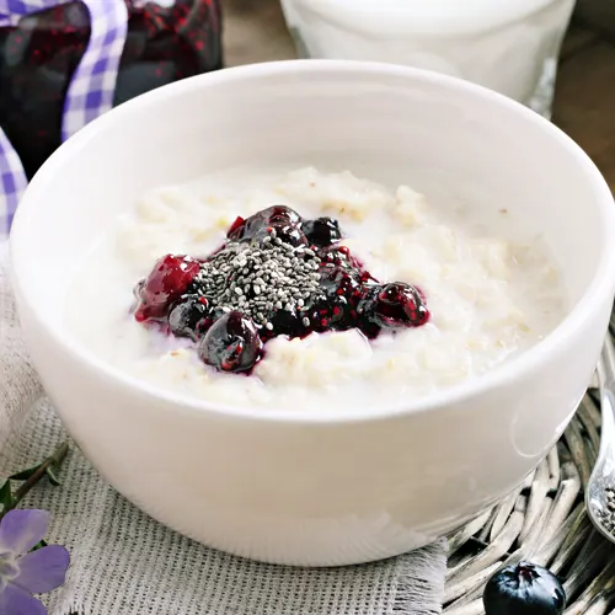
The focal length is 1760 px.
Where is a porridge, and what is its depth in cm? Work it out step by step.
Location: (310, 290)
Opposite edges: (70, 290), (561, 294)
Apparent span = √((561 − 70)² + (294 − 290)²) = 491 px
Physical span ≈ 9.8 cm
Depth = focal length × physical span / apparent span = 1760 × 9.8 / 491 = 35.1 cm
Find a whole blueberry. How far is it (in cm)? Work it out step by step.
Location: (263, 222)
Opposite edges: (228, 233), (297, 213)
Apparent span = √((297 − 228)² + (233 − 213)²) = 72 px
Physical span ≈ 1.5 cm
Depth = focal length × physical span / apparent span = 1760 × 1.5 / 72 = 36.7 cm
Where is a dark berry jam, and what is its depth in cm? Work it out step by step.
Location: (272, 289)
Opposite edges: (137, 297), (417, 289)
Apparent span = √((417 − 137)² + (297 − 289)²) = 280 px
Physical span ≈ 5.5 cm
Depth = focal length × physical span / apparent span = 1760 × 5.5 / 280 = 34.6 cm
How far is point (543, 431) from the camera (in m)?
0.322
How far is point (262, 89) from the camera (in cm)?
39.2
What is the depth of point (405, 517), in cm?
31.7
